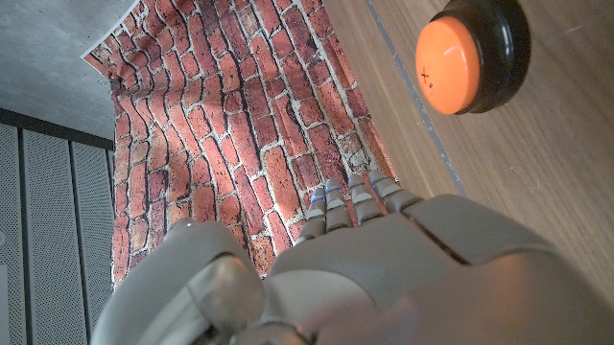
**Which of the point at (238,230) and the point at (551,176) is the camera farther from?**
Probably the point at (238,230).

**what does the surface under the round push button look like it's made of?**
wood

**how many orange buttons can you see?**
just one

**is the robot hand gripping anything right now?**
no, it doesn't seem to be gripping anything.

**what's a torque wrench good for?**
it lets you tighten a bolt or nut to a specific torque.

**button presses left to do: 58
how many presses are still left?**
58 presses

